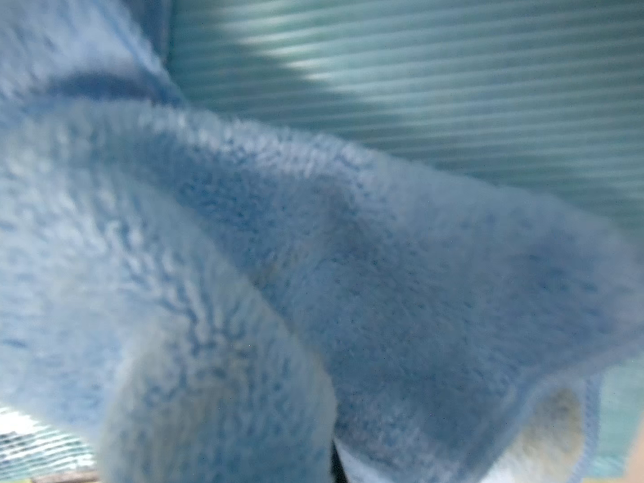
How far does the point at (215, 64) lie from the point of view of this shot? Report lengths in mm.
66 mm
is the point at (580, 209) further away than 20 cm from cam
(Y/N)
N
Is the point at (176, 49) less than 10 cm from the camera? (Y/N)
Y
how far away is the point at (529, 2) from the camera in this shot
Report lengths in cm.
7 cm
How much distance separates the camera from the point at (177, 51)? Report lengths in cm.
6 cm
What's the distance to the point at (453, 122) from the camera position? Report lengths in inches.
3 in
